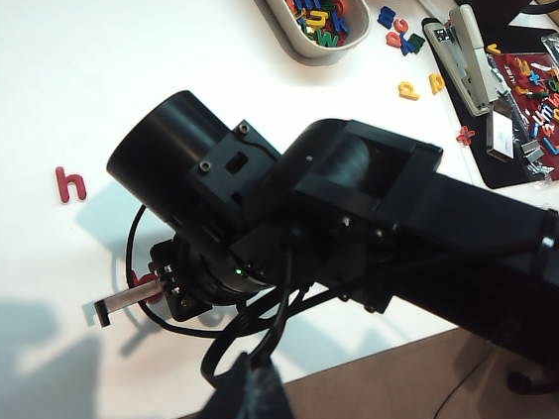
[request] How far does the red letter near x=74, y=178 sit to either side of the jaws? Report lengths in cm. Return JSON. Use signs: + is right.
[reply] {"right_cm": -19.0}
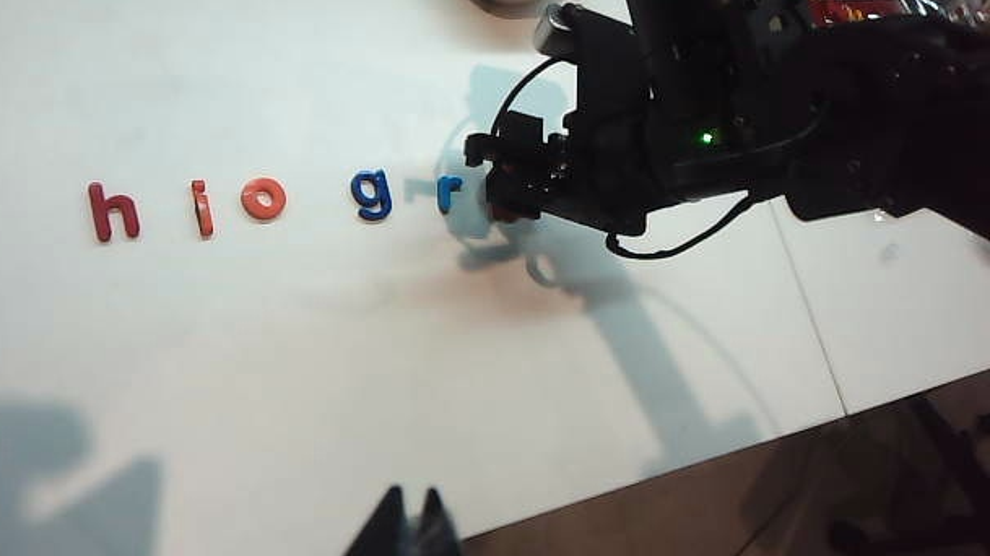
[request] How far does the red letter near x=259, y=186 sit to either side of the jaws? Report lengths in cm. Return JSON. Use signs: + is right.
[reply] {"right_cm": -12.5}
